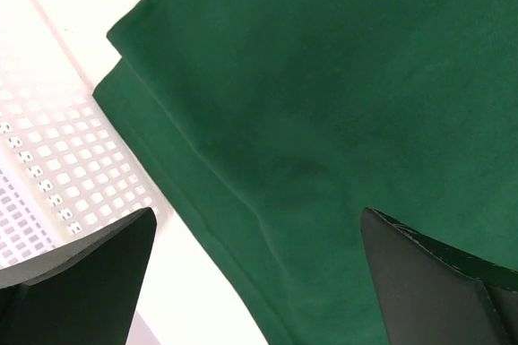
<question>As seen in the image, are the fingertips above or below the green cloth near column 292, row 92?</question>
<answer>below</answer>
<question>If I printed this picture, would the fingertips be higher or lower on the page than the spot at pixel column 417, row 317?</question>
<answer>higher</answer>
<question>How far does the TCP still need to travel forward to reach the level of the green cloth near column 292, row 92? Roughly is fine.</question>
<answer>9 centimeters</answer>
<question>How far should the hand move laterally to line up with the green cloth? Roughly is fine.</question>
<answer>2 centimeters right</answer>
